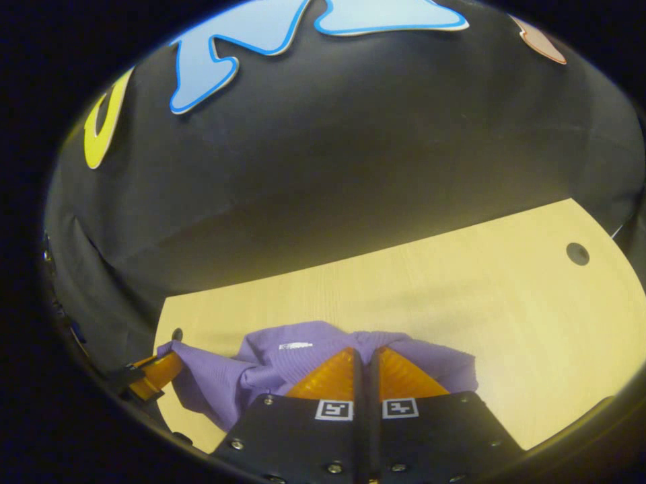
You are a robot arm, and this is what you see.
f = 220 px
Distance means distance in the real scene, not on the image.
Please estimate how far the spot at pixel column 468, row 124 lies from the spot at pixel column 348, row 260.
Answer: roughly 0.332 m
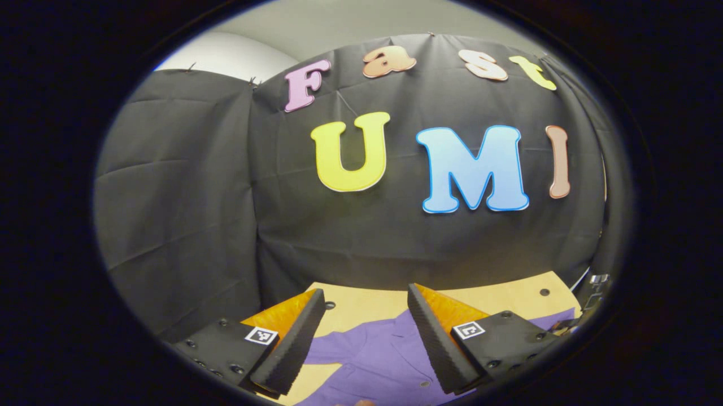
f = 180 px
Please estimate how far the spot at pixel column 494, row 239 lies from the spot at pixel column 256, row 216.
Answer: roughly 1.254 m
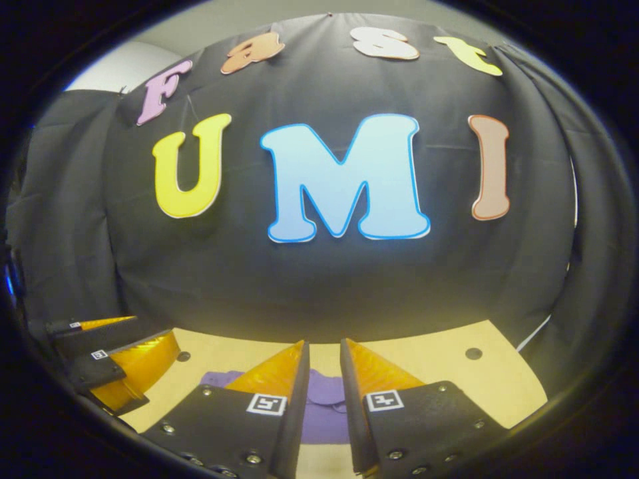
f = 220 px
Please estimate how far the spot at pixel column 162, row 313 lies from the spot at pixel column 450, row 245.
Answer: roughly 1.022 m
